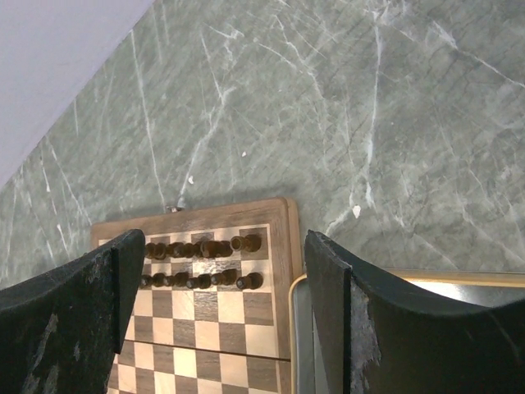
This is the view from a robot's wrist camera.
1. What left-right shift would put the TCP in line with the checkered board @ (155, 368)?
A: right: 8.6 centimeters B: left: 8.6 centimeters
B: left: 8.6 centimeters
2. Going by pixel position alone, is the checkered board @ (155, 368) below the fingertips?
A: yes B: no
A: yes
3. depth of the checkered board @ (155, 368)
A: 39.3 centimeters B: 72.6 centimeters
A: 39.3 centimeters
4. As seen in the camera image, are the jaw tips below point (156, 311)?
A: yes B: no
B: no
